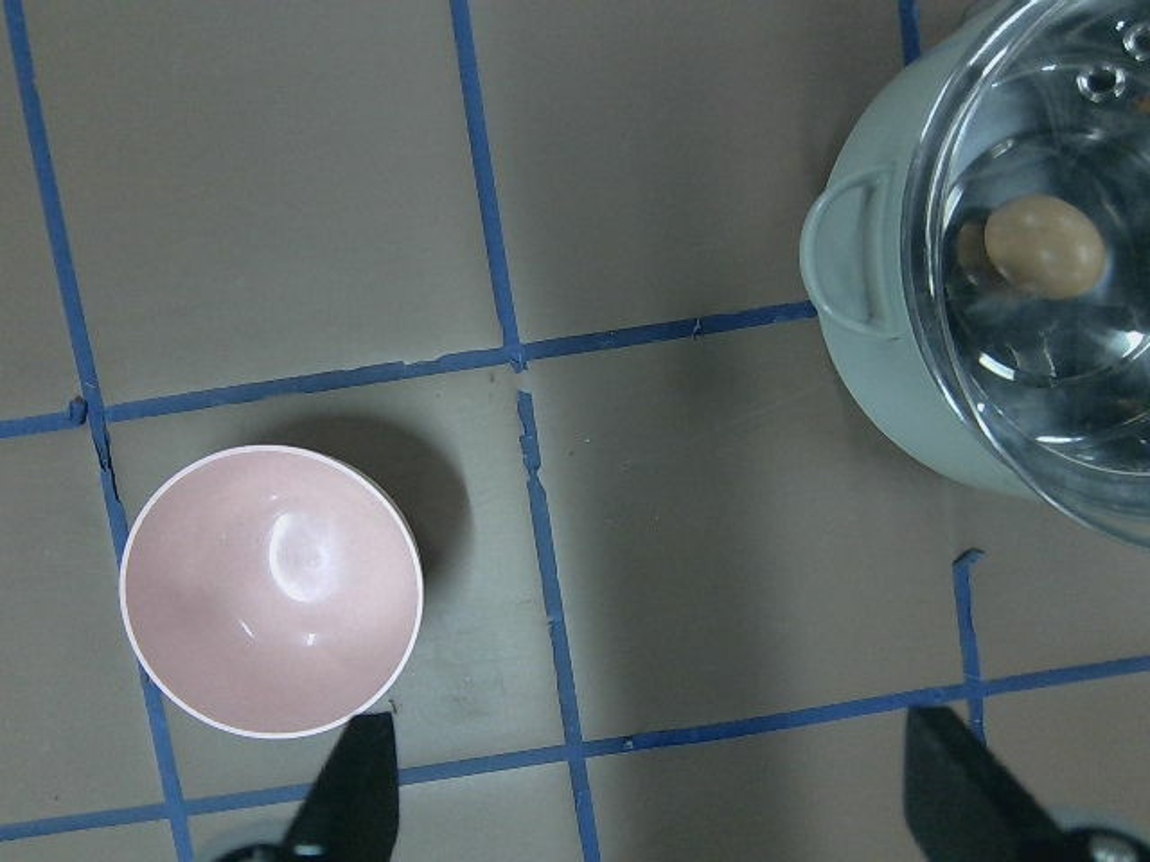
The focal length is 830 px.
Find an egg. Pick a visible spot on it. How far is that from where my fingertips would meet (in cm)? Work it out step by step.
Where the fingertips would meet: pixel (644, 732), depth: about 16.0 cm
Egg: pixel (1048, 250), depth: about 39.1 cm
Forward = object depth - fingertip depth = 39.1 - 16.0 = 23.1 cm
Right of the fingertips: about 20.8 cm
Down from the fingertips: about -14.4 cm
Straight-line distance = sqrt(forward^2 + right^2 + down^2) = sqrt(23.1^2 + 20.8^2 + (-14.4)^2) = 34.3 cm
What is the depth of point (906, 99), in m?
0.37
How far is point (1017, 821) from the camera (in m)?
0.11
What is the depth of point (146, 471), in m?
0.48
